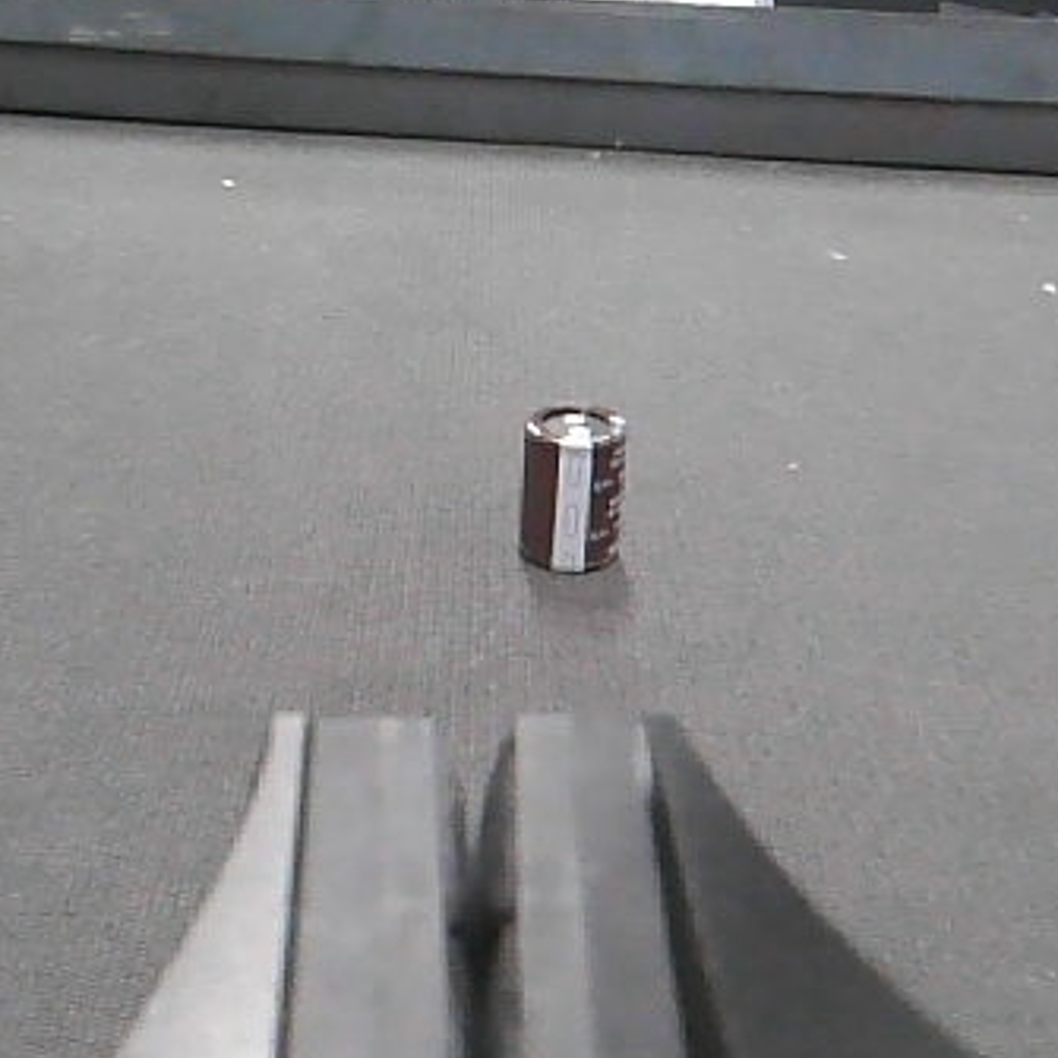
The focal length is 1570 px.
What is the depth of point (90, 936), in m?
0.322
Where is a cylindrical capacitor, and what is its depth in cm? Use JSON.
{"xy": [576, 443], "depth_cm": 45.5}
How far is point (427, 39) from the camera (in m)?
0.918
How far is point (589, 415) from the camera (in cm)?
46.7
